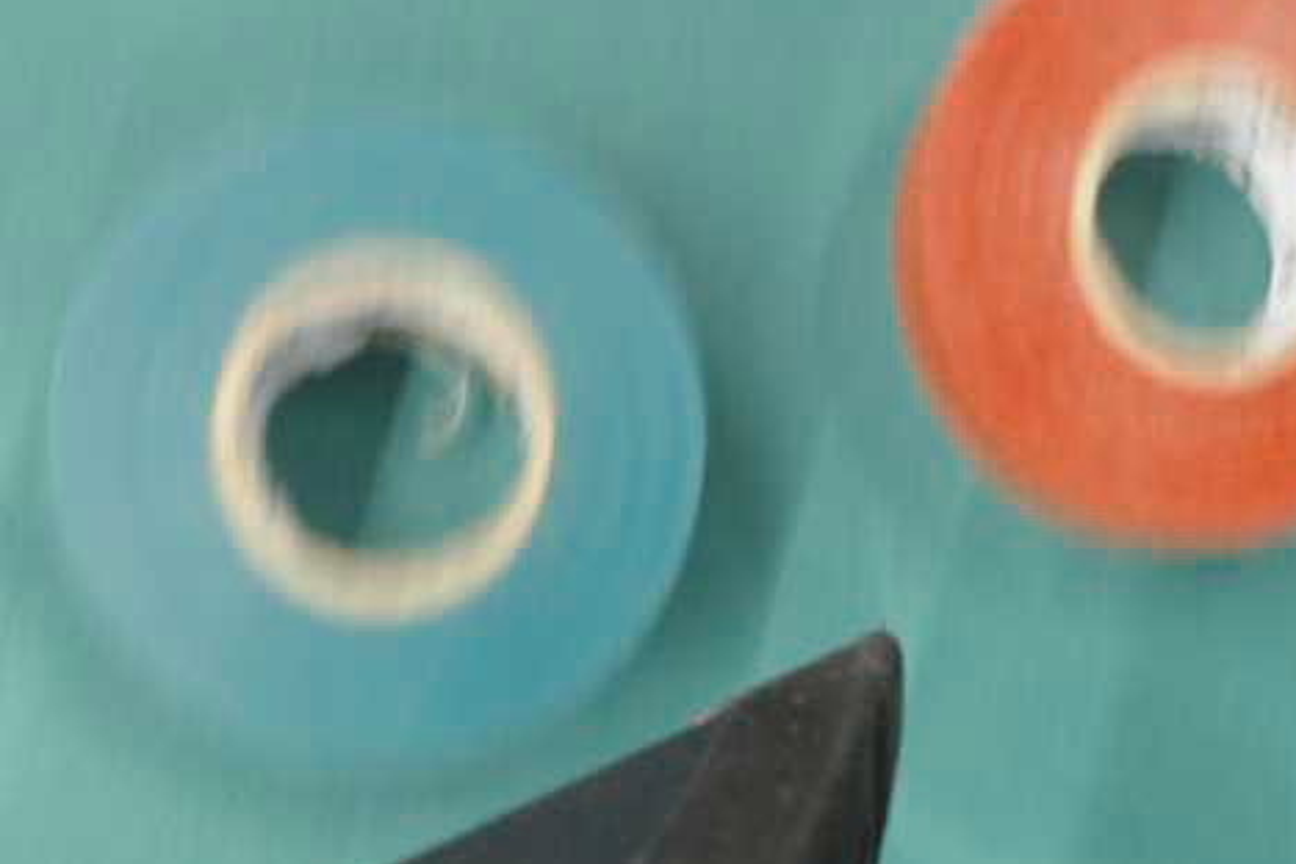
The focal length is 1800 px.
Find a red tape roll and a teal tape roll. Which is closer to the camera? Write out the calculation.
Red tape roll: at (1258, 51), depth ≈ 22.3 cm
Teal tape roll: at (317, 245), depth ≈ 20.2 cm
Compare the depths: 20.2 < 22.3
Answer: teal tape roll
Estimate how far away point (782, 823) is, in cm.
10.5
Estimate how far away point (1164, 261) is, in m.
0.240
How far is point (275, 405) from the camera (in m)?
0.216
